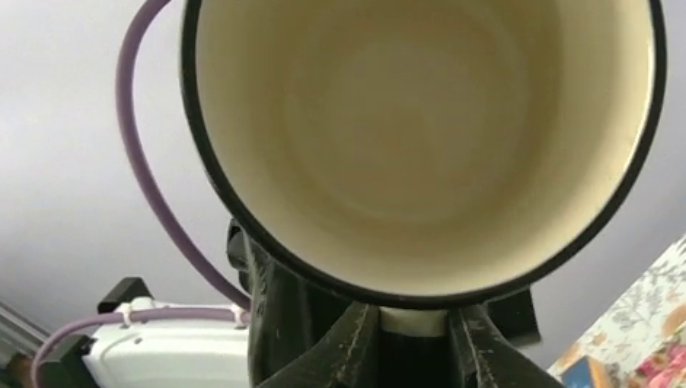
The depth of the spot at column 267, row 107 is 15 centimetres.
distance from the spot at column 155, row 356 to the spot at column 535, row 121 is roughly 35 centimetres
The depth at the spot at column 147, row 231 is 82 centimetres.
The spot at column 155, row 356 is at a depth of 43 centimetres.
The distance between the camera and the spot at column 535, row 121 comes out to 15 centimetres.
